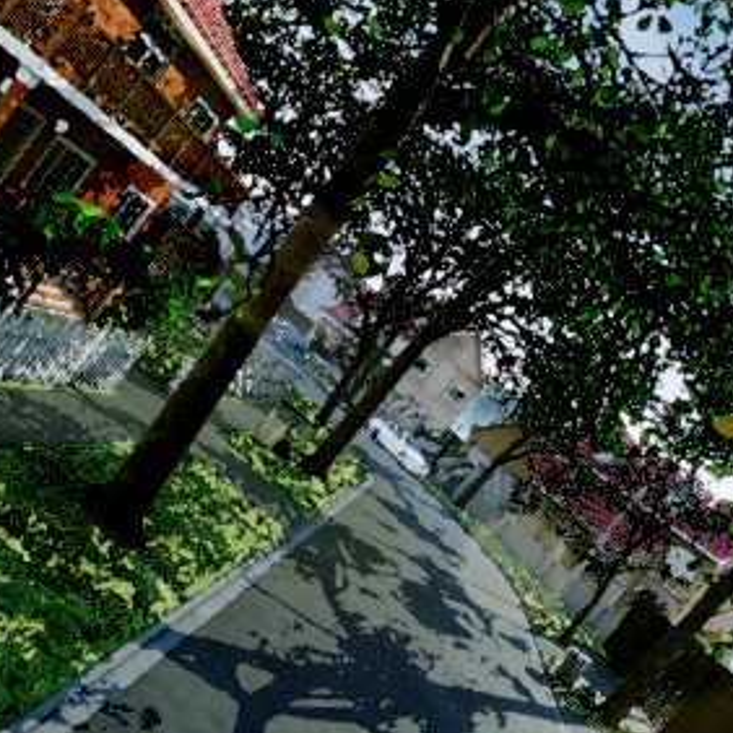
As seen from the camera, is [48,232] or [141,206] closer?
[48,232]

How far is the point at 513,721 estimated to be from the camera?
1462 cm

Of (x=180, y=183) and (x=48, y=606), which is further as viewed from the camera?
(x=180, y=183)

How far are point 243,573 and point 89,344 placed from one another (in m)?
4.55

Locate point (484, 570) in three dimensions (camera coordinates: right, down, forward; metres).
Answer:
(4.36, 7.51, 29.35)

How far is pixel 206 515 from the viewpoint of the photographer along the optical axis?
13027 millimetres

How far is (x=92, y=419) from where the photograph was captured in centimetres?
1334

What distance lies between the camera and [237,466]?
17.3 m

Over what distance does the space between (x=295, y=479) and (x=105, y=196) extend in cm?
903

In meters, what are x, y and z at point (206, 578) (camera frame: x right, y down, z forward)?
(-2.09, 2.87, 10.98)

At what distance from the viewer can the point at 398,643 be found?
14.1 meters

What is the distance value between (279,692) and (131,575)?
2137 mm

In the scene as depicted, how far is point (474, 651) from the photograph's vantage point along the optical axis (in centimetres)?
1738

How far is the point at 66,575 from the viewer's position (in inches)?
328

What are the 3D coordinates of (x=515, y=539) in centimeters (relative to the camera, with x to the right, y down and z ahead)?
(768, 893, 4111)

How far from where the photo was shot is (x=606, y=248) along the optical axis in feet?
28.0

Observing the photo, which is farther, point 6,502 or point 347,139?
point 347,139

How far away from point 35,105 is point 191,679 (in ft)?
45.4

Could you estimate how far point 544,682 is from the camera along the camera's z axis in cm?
1955

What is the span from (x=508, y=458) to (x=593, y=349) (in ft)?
106

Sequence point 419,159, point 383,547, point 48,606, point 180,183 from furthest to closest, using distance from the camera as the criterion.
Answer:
point 419,159 > point 383,547 > point 180,183 > point 48,606

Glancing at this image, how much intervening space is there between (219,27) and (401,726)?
19.3 metres

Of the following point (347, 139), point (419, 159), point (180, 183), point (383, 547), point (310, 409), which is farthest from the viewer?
point (347, 139)
